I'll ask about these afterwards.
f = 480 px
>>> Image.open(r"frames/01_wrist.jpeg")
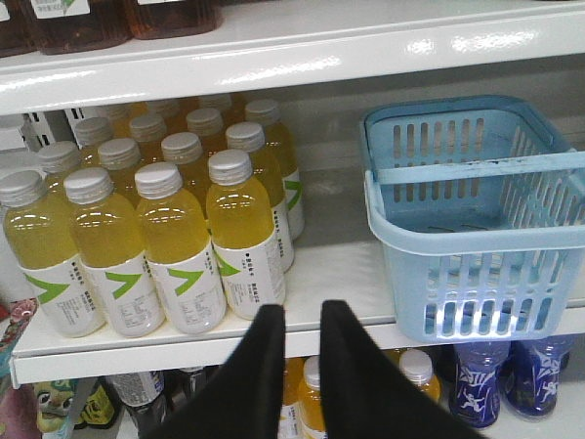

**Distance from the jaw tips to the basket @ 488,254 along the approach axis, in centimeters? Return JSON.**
{"result_cm": 24.7}

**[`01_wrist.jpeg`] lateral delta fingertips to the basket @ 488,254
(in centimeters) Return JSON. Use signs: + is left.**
{"left_cm": -15.6}

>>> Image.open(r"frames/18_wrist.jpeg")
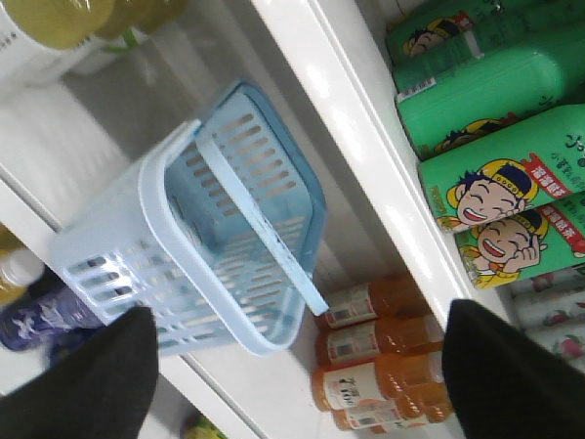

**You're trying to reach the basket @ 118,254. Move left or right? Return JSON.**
{"result": "left"}

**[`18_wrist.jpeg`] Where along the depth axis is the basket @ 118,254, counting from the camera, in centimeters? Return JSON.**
{"result_cm": 37.9}

